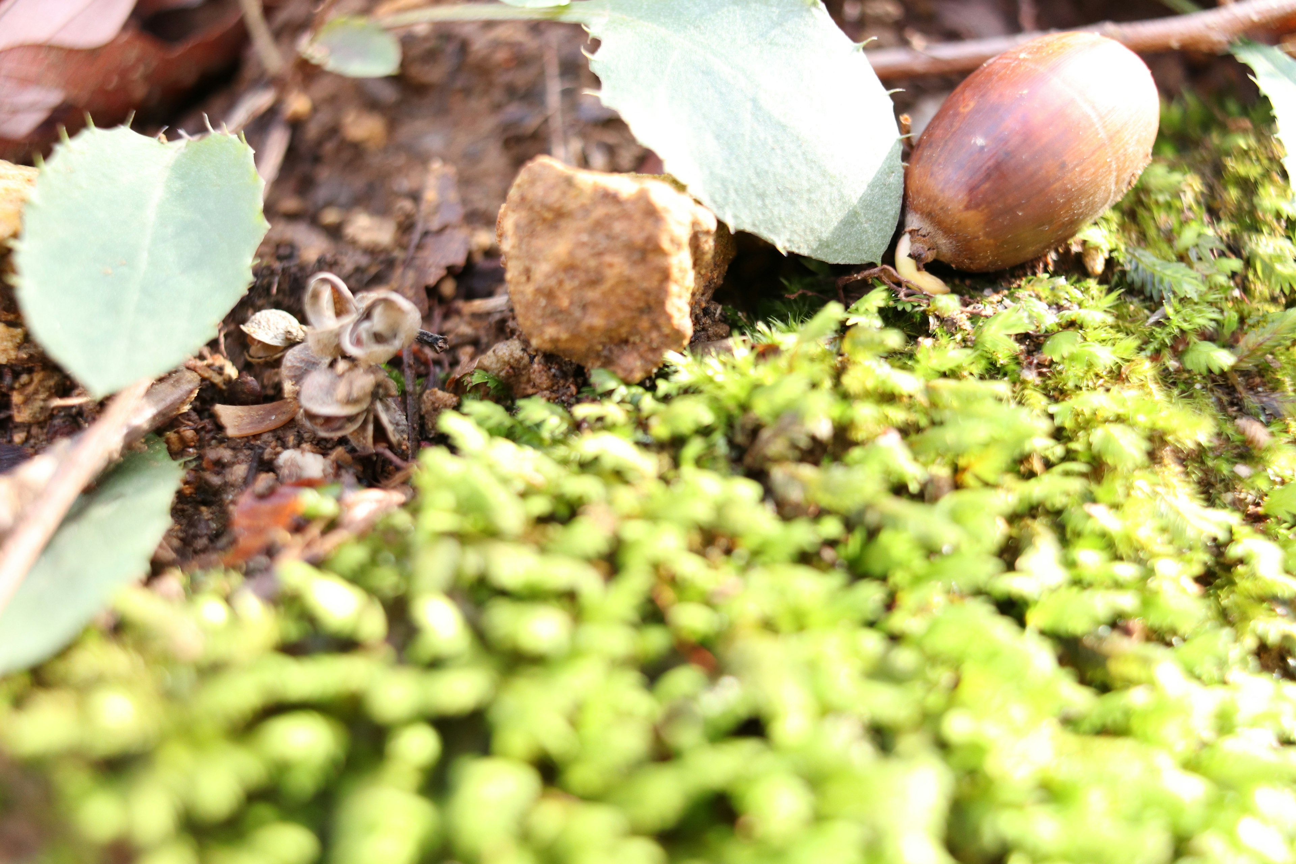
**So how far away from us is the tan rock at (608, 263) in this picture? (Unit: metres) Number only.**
0.061

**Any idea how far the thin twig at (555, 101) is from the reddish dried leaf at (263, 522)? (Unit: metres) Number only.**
0.056

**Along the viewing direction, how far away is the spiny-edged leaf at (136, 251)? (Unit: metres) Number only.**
0.061

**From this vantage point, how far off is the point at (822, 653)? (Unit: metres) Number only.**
0.048

